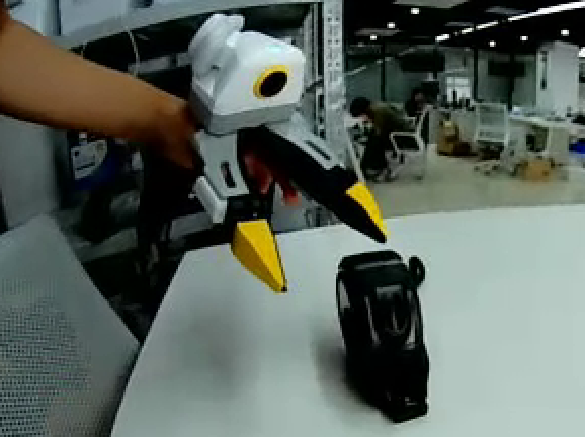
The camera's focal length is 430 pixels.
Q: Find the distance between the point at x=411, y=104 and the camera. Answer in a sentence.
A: Seen from the camera, the point at x=411, y=104 lies at a depth of 5245 mm.
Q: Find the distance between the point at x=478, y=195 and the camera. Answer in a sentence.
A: Seen from the camera, the point at x=478, y=195 lies at a depth of 3515 mm.
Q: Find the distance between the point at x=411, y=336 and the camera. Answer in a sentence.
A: Seen from the camera, the point at x=411, y=336 lies at a depth of 243 mm.
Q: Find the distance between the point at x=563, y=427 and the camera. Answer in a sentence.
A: Seen from the camera, the point at x=563, y=427 lies at a depth of 196 mm.
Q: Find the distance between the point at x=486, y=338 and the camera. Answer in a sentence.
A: Seen from the camera, the point at x=486, y=338 lies at a depth of 304 mm.
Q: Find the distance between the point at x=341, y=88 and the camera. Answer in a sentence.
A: Seen from the camera, the point at x=341, y=88 lies at a depth of 1047 mm.
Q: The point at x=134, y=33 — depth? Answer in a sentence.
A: The distance between the lens and the point at x=134, y=33 is 954 mm.
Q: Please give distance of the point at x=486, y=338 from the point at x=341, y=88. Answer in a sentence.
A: The distance from the point at x=486, y=338 to the point at x=341, y=88 is 857 mm.
